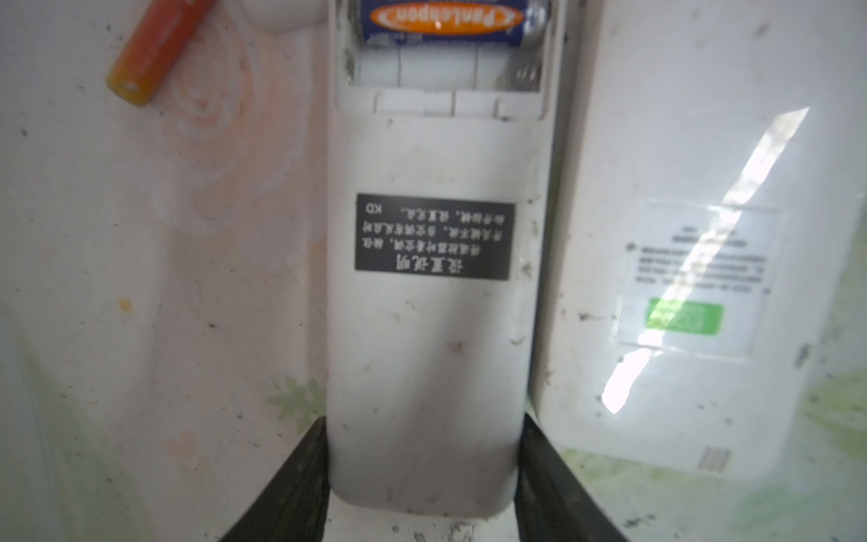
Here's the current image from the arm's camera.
To increase the gap between the blue-and-orange battery @ (393, 21) and the orange-labelled battery @ (170, 23) by moving only the blue-and-orange battery @ (393, 21), do I sweep it left or right in the image?
1: left 2: right
Answer:
2
Which has fewer pixel columns between it and the image's right edge: the orange-labelled battery @ (170, 23) or the blue-and-orange battery @ (393, 21)?
1: the orange-labelled battery 2: the blue-and-orange battery
Answer:
2
